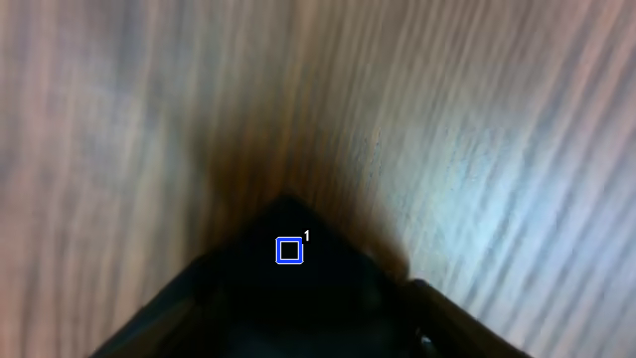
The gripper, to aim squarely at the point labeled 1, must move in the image up.
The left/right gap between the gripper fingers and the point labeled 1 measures 0.3 in to the left.
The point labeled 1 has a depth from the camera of 3.5 in.
